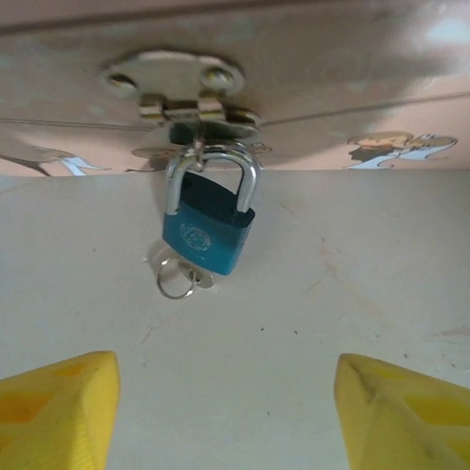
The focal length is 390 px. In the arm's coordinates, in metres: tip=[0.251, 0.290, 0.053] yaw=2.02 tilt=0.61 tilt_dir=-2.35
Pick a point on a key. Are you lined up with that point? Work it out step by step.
Key: at (187, 281)
Going straight down, the gripper lands at: (252, 346)
Gap right in the picture ≈ -0.023 m
Gap up in the picture ≈ 0.021 m
Picture right, in the arm's axes = (cos(yaw), sin(yaw)) = (cos(2.02), sin(2.02)) = (-0.434, 0.901)
Picture up, in the arm's axes = (-sin(yaw), cos(yaw)) = (-0.901, -0.434)
Move = gap right × picture right + gap up × picture up = -0.023 × (-0.434, 0.901) + 0.021 × (-0.901, -0.434) = (-0.009, -0.030) m
Goal = tip + move = (0.251, 0.290) + (-0.009, -0.030) = (0.242, 0.260) m
Length of the move = √((-0.009)² + (-0.030)²) = 0.031 m
Lined up (within 0.02 m)? 0.031 ≥ 0.02, so no
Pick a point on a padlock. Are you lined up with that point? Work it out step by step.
Padlock: at (205, 230)
Going straight down, the gripper lands at: (252, 346)
Gap right in the picture ≈ -0.007 m
Gap up in the picture ≈ 0.036 m
Picture right, in the arm's axes = (cos(yaw), sin(yaw)) = (cos(2.02), sin(2.02)) = (-0.434, 0.901)
Picture up, in the arm's axes = (-sin(yaw), cos(yaw)) = (-0.901, -0.434)
Move = gap right × picture right + gap up × picture up = -0.007 × (-0.434, 0.901) + 0.036 × (-0.901, -0.434) = (-0.029, -0.022) m
Goal = tip + move = (0.251, 0.290) + (-0.029, -0.022) = (0.222, 0.268) m
Length of the move = √((-0.029)² + (-0.022)²) = 0.036 m
Lined up (within 0.02 m)? 0.036 ≥ 0.02, so no
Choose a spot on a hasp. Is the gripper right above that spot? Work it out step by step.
Hasp: at (195, 103)
Going straight down, the gripper lands at: (252, 346)
Gap right in the picture ≈ 0.001 m
Gap up in the picture ≈ 0.055 m
Picture right, in the arm's axes = (cos(yaw), sin(yaw)) = (cos(2.02), sin(2.02)) = (-0.434, 0.901)
Picture up, in the arm's axes = (-sin(yaw), cos(yaw)) = (-0.901, -0.434)
Move = gap right × picture right + gap up × picture up = 0.001 × (-0.434, 0.901) + 0.055 × (-0.901, -0.434) = (-0.050, -0.023) m
Goal = tip + move = (0.251, 0.290) + (-0.050, -0.023) = (0.201, 0.267) m
Length of the move = √((-0.050)² + (-0.023)²) = 0.055 m
Lined up (within 0.02 m)? 0.055 ≥ 0.02, so no
